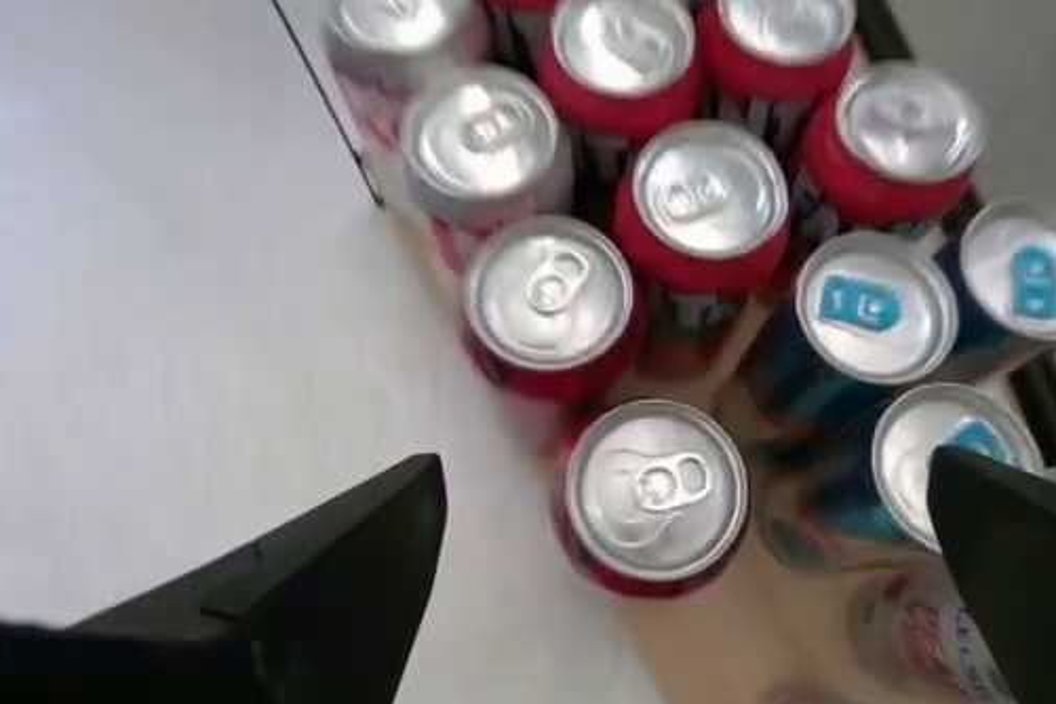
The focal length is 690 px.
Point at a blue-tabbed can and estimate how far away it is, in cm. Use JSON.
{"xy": [844, 513], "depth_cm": 23.3}
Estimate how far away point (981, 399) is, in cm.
21.7
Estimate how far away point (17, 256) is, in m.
0.398
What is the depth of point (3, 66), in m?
0.438
